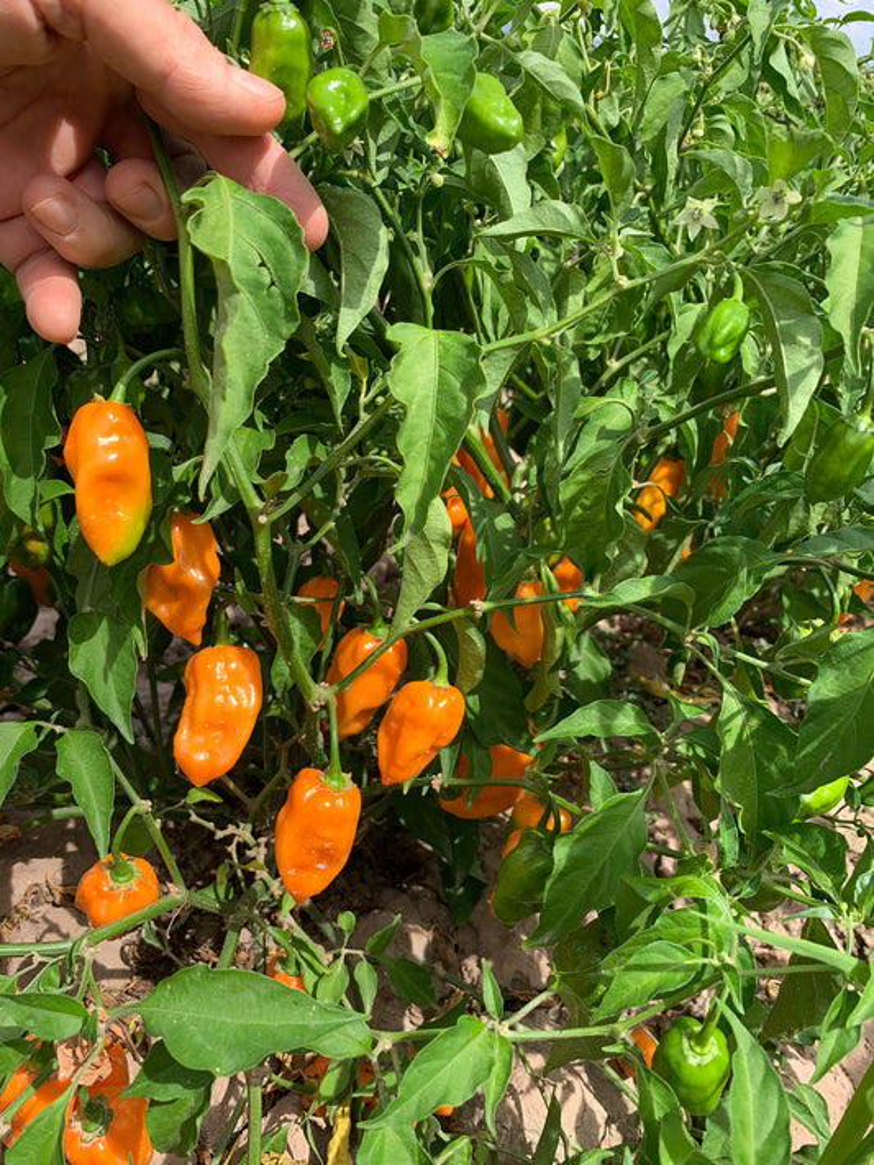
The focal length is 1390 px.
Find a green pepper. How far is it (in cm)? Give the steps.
Location: (522, 877)
Edges: (504, 924), (541, 831)
Span in pixels = sqrt((541 - 504)^2 + (924 - 831)^2) = 100 px
Actual span: about 3.8 cm
Distance from the camera = focal length * actual span / span in pixels = 1390 * 3.8 / 100 = 52.8 cm
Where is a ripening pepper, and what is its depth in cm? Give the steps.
Location: (110, 477)
Edges: (102, 400), (118, 561)
Span in pixels = sqrt((118 - 102)^2 + (561 - 400)^2) = 162 px
Actual span: about 5.2 cm
Distance from the camera = focal length * actual span / span in pixels = 1390 * 5.2 / 162 = 44.6 cm
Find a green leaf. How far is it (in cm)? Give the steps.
Location: (245, 295)
Edges: (202, 492), (251, 190)
Span in pixels = sqrt((251 - 202)^2 + (492 - 190)^2) = 306 px
Actual span: about 8.3 cm
Distance from the camera = focal length * actual span / span in pixels = 1390 * 8.3 / 306 = 37.7 cm
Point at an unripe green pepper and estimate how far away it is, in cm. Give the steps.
Location: (694, 1064)
Edges: (682, 1016), (705, 1115)
Span in pixels = sqrt((705 - 682)^2 + (1115 - 1016)^2) = 102 px
Actual span: about 3.1 cm
Distance from the camera = focal length * actual span / span in pixels = 1390 * 3.1 / 102 = 42.2 cm
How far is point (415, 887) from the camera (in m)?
0.676
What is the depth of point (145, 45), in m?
0.412
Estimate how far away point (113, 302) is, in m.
0.502
